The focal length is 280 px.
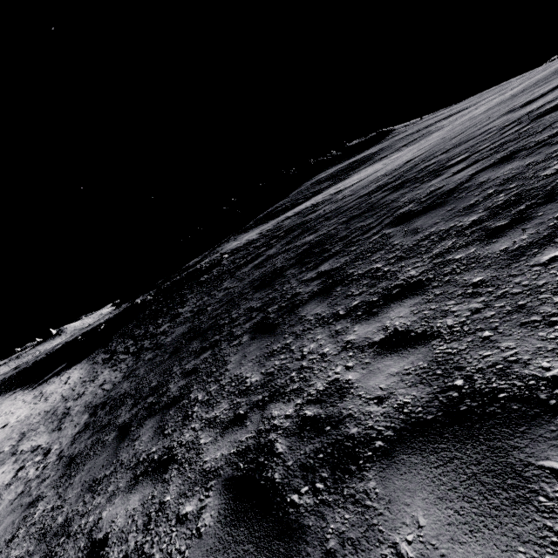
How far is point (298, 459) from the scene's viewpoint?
2.37 metres

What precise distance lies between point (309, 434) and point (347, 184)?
2985cm

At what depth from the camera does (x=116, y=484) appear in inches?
176

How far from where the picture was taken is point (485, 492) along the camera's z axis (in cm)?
138

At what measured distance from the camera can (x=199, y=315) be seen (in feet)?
46.2

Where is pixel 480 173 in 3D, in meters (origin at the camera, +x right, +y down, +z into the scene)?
(4.02, -2.09, 5.55)

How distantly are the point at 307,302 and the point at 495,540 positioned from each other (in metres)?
4.75

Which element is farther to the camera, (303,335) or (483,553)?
(303,335)

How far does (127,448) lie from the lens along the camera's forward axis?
18.1 ft

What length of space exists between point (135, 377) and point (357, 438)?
11.5 metres

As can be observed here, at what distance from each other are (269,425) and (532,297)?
272cm

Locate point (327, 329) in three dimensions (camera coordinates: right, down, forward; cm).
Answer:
(74, 77, 427)

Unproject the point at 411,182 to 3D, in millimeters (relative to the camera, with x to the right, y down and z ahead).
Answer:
(4293, -3111, 9008)

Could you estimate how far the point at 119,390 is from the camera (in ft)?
37.5

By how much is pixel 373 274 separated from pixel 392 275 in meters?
0.53

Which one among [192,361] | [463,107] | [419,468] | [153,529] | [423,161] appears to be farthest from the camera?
[463,107]

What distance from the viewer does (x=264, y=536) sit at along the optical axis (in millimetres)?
1966

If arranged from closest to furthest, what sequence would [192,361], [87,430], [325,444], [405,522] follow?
[405,522], [325,444], [192,361], [87,430]

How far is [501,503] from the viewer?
4.30 ft

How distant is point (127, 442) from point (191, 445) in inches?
115

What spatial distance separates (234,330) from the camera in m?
7.79

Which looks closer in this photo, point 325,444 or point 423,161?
point 325,444

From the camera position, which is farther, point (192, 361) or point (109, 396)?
point (109, 396)
